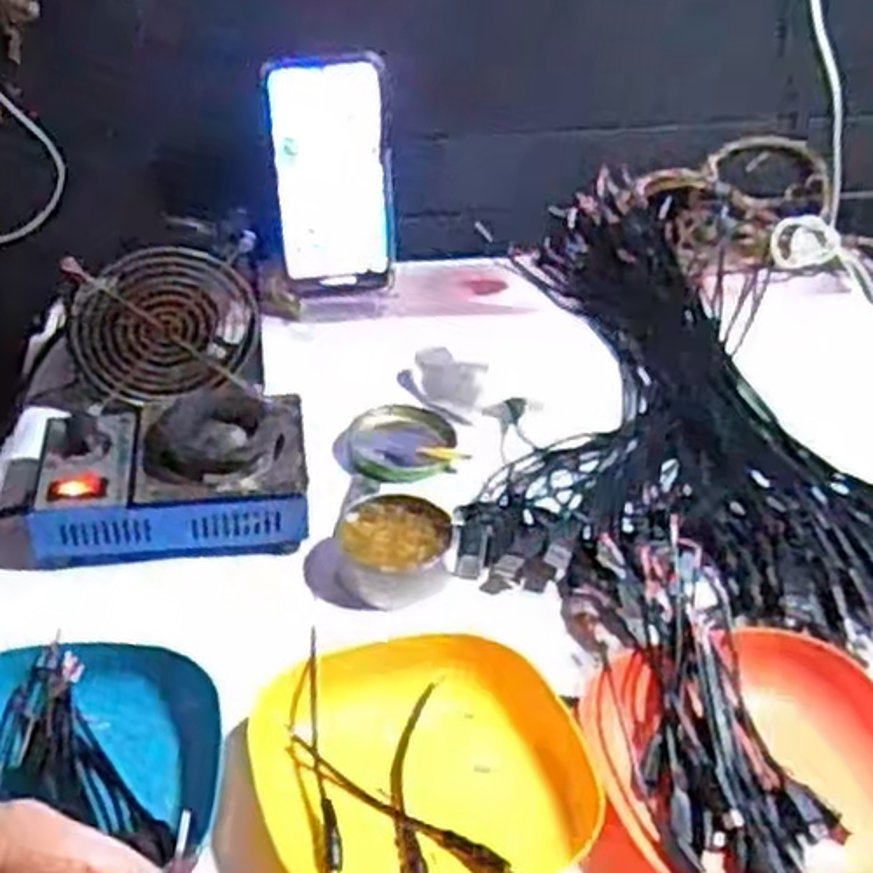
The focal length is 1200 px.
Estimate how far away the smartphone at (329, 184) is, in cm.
81.7
